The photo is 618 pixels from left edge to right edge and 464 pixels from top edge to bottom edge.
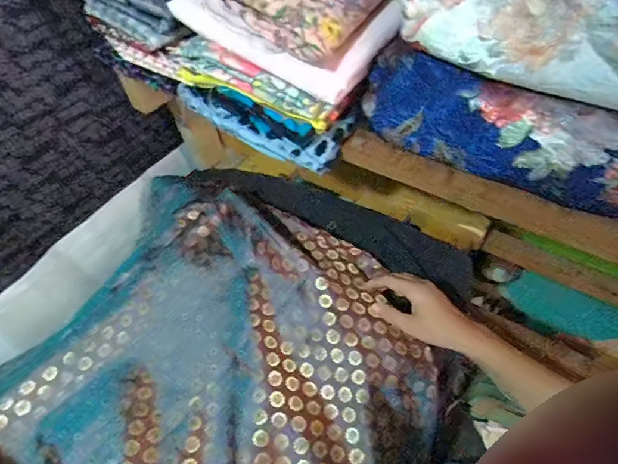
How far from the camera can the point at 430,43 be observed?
0.33m

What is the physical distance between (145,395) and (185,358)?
6.0cm

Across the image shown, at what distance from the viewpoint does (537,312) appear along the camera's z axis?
77.7 centimetres

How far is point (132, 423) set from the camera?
455 mm

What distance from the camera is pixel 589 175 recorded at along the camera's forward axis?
0.32 m

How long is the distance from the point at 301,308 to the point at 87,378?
277 millimetres

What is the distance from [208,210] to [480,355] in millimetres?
433

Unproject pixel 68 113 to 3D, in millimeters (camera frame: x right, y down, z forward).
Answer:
(-383, -189, 644)

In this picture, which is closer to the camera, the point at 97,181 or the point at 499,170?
the point at 499,170

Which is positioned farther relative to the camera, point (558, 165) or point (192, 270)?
point (192, 270)

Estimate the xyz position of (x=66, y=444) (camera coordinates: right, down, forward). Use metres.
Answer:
(-0.269, 0.236, 0.448)

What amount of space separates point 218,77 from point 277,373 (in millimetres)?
338

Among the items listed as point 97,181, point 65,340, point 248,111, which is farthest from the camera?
point 97,181

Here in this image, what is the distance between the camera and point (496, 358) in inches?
16.44

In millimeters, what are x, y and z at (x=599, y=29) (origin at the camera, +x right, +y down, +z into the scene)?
(205, -143, 265)

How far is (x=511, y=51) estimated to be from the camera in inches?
11.64

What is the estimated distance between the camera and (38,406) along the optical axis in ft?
1.58

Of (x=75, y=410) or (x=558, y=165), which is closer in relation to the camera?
(x=558, y=165)

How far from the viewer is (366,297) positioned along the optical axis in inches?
20.03

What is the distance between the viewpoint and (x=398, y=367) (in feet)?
1.52

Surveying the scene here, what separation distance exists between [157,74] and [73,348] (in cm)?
36.9

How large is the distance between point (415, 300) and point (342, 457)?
0.617ft

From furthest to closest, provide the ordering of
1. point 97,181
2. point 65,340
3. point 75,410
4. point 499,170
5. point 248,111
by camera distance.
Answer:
1. point 97,181
2. point 65,340
3. point 75,410
4. point 248,111
5. point 499,170
